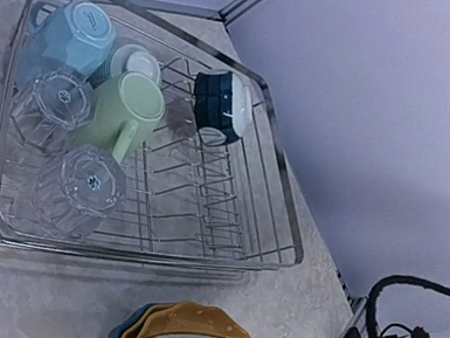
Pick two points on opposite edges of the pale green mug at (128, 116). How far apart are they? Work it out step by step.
Real size ~ 6.5 cm
Edges: (96, 101), (154, 129)
Size in the image = sqrt((154 - 96)**2 + (129 - 101)**2) = 64 px
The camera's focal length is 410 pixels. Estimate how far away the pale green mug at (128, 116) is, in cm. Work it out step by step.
Distance from the camera = focal length * real size / size in the image = 410 * 6.5 / 64 = 41.6 cm
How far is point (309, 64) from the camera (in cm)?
87.5
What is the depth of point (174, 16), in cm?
75.9
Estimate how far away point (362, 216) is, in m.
0.86
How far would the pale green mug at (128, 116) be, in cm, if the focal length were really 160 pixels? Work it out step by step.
Distance from the camera = focal length * real size / size in the image = 160 * 6.5 / 64 = 16.2 cm
